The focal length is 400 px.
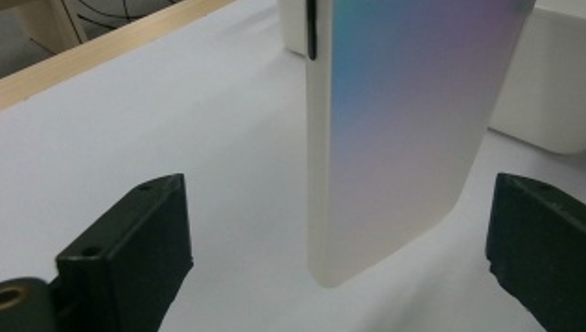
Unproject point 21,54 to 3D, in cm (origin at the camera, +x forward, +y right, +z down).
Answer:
(178.9, -119.0, -48.9)

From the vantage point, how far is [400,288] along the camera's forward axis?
0.672ft

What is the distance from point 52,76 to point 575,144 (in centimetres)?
45.9

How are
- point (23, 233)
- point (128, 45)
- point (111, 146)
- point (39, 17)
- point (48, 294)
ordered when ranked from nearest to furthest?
point (48, 294) < point (23, 233) < point (111, 146) < point (128, 45) < point (39, 17)

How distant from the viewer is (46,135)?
30.6 cm

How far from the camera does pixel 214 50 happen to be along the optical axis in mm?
392

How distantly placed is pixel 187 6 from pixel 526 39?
0.417m

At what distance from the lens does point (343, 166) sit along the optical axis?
118 millimetres

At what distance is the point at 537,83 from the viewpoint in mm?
239

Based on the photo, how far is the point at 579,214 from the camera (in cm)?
7.5

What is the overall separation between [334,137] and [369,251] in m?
0.069

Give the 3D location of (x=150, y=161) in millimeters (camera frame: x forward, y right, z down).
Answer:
(281, -99, -3)

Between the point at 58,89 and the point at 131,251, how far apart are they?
0.340m

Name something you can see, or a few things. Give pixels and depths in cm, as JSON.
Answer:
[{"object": "case", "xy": [581, 65], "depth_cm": 21.7}]

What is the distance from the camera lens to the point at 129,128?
0.309 metres

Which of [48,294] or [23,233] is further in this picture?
[23,233]

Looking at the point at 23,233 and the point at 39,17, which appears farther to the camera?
the point at 39,17

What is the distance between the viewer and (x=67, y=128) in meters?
0.312
